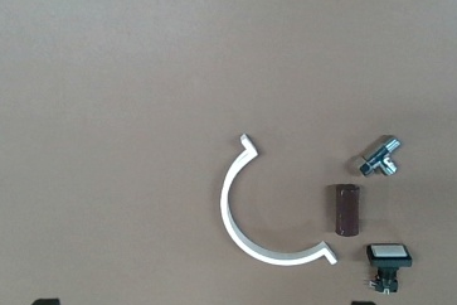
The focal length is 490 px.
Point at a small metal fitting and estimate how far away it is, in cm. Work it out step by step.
Pixel: (378, 154)
Opposite edges: (378, 170), (383, 136)
Span in the image = √((383 − 378)² + (170 − 136)²) = 34 px
True span ≈ 4.4 cm
Depth = focal length × true span / span in the image = 490 × 4.4 / 34 = 63.4 cm
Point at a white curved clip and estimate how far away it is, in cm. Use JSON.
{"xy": [286, 258], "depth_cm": 62.8}
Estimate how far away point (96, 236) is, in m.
0.658
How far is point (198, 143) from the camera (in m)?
0.624
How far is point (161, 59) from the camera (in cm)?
60.6
